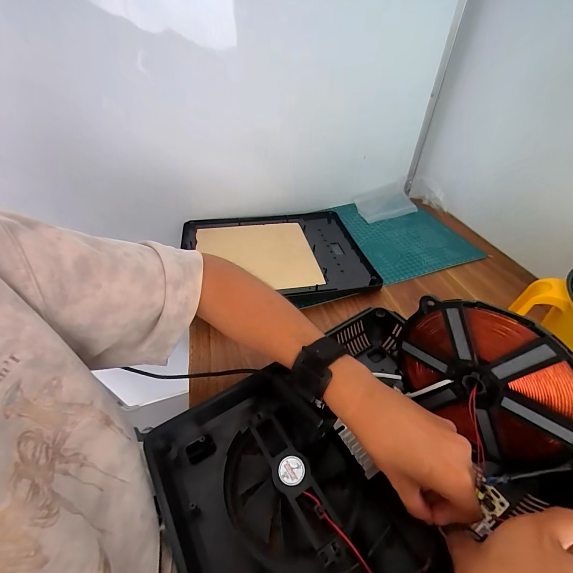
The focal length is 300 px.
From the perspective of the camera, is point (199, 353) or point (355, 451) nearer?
point (355, 451)

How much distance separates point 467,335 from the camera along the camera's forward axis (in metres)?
0.28

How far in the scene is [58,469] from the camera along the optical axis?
232 mm

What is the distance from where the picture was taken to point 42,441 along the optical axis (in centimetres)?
22.5

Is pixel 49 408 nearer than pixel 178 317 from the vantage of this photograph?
Yes

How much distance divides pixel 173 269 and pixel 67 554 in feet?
0.74

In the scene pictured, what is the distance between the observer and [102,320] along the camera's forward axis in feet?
0.90

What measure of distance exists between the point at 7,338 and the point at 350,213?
2.214 feet

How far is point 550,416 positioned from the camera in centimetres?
24.2

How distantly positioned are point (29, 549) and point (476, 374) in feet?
1.18

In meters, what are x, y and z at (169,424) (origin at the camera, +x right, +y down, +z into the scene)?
(-0.128, 0.151, 0.328)

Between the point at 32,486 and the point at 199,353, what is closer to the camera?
the point at 32,486

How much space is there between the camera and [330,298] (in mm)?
517

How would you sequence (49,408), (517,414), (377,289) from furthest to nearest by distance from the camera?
1. (377,289)
2. (517,414)
3. (49,408)

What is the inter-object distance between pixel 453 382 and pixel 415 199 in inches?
22.94

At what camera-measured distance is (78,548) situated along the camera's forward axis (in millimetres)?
213

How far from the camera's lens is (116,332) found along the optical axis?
292mm

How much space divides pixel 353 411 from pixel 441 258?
439mm

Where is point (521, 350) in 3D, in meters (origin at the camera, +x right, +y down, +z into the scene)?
(0.192, 0.052, 0.245)

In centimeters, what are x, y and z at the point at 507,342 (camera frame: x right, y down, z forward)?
(19.1, 4.8, 26.1)

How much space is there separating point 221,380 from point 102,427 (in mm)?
168

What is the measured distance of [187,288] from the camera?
30.9 cm

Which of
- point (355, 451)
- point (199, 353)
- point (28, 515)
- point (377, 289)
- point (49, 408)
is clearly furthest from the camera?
point (377, 289)
